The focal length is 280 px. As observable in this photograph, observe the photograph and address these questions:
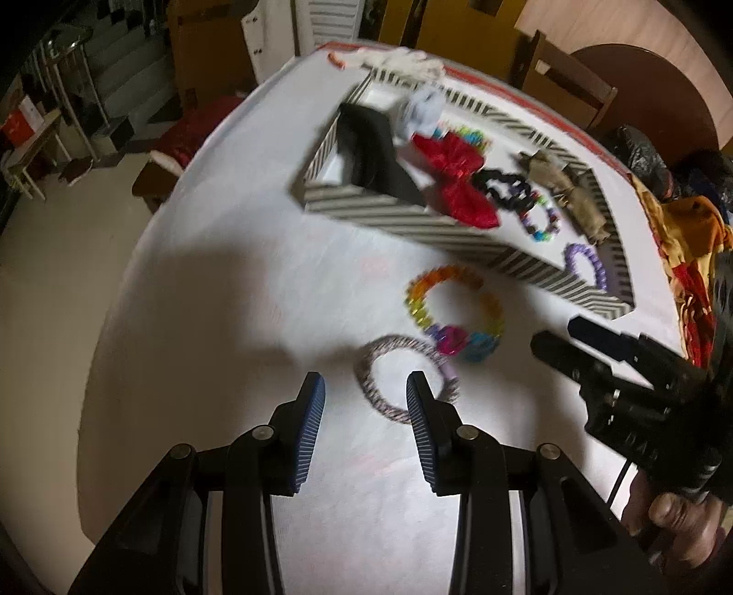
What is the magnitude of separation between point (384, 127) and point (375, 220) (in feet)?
0.275

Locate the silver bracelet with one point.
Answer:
(405, 378)

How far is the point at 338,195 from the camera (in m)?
0.171

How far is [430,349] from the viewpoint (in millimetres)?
175

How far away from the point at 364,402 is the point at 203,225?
170mm

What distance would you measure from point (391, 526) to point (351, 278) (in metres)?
0.163

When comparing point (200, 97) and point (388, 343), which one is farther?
point (200, 97)

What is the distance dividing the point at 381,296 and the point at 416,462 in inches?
4.26

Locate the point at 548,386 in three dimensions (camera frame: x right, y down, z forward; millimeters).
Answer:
(142, 62, 183)

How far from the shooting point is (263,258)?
17.8cm

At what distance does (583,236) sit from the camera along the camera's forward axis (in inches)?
10.00

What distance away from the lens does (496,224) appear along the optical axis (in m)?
0.214

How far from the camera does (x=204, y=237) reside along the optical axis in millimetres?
176

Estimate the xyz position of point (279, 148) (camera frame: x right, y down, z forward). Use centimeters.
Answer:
(-7.9, -14.3, 21.7)

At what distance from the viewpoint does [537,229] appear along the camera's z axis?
0.236m

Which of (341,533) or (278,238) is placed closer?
(341,533)

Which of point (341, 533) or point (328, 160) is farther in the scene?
point (328, 160)

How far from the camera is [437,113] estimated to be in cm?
21.6
